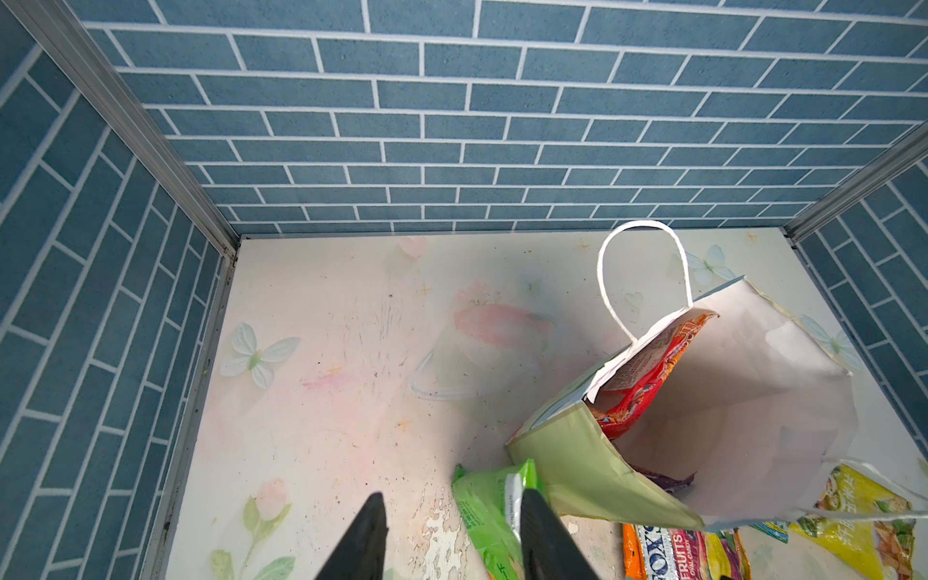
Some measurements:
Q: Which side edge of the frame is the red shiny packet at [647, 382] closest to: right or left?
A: Right
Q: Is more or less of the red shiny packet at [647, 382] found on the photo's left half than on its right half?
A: Less
